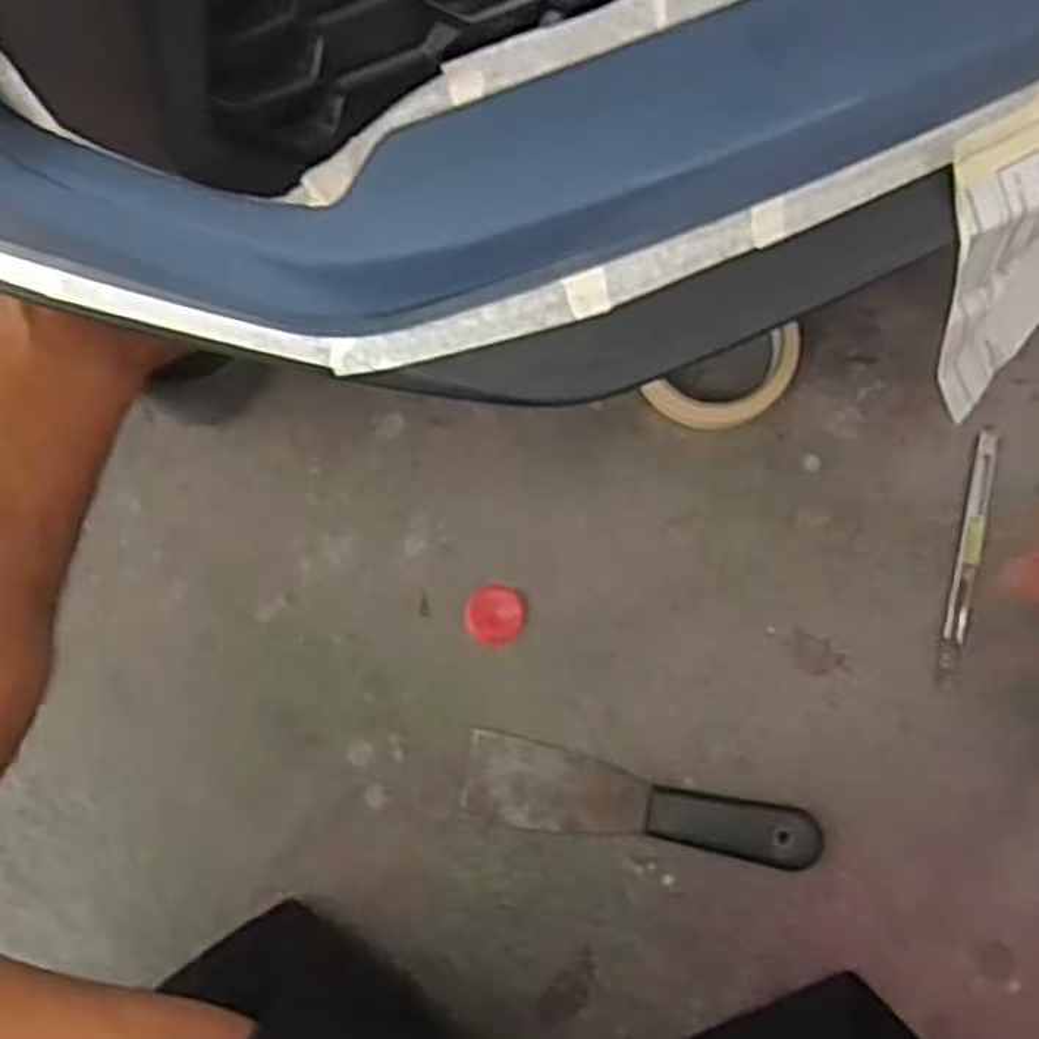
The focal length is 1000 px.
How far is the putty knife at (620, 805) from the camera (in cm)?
56.4
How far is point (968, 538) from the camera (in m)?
0.580
